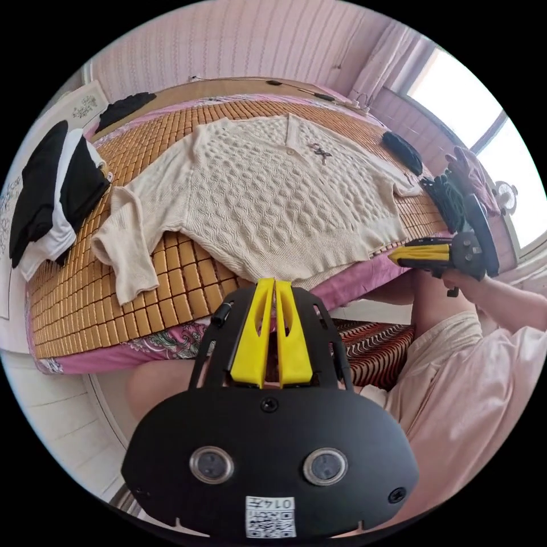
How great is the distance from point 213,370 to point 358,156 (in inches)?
26.39

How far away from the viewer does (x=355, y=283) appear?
1.032ft

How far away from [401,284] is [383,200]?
29.5 cm

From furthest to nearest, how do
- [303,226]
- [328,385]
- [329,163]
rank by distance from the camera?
[329,163] > [303,226] > [328,385]

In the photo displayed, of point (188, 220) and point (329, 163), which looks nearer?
point (188, 220)

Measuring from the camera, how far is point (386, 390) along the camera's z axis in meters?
0.240

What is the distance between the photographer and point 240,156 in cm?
31.8

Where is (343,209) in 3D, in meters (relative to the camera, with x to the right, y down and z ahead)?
(0.148, -0.154, 0.321)

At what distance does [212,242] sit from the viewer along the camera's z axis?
25.0cm

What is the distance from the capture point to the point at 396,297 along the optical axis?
0.519 meters

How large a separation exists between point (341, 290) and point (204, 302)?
252 mm

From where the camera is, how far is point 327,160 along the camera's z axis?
377mm

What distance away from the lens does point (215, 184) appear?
28.0cm

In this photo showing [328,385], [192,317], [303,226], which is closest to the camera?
[328,385]

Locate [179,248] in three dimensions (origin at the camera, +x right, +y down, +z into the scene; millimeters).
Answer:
(-169, -53, 246)

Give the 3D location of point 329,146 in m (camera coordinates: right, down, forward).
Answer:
(0.177, -0.447, 0.416)

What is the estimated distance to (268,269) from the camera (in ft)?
0.847

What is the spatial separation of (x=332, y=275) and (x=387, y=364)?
21.9 cm

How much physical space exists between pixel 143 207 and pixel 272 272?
301 millimetres

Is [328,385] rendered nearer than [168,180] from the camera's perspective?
Yes

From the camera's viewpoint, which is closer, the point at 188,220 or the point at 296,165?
the point at 188,220

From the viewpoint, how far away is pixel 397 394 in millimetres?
190

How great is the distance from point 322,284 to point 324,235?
0.094 meters
